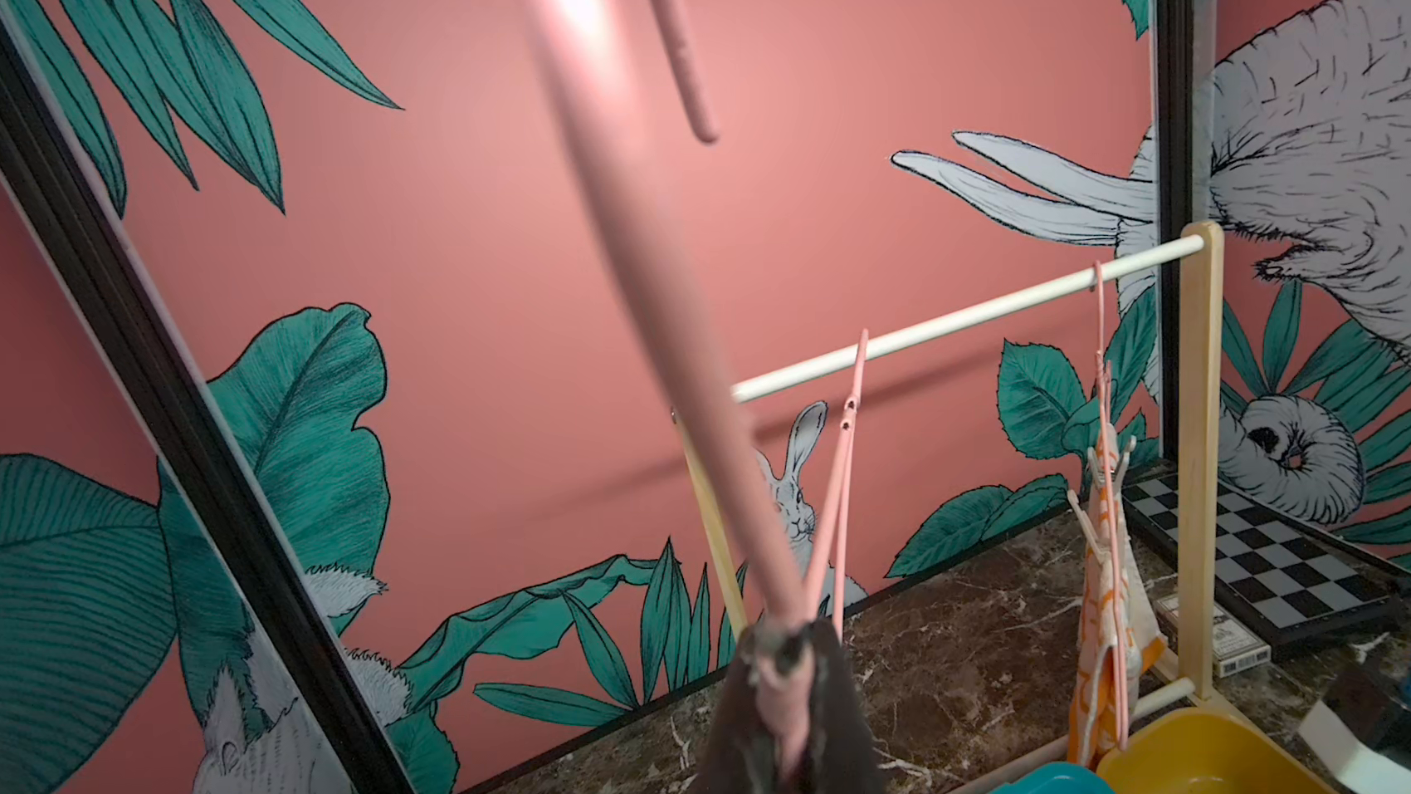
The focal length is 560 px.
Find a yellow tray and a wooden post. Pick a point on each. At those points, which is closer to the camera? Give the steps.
Yellow tray: at (1207, 779), depth ≈ 49.8 cm
Wooden post: at (1201, 267), depth ≈ 44.8 cm
Comparison: 44.8 < 49.8
Closer: wooden post
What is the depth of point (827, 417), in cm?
75.2
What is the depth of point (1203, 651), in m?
0.543
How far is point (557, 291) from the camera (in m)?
0.606
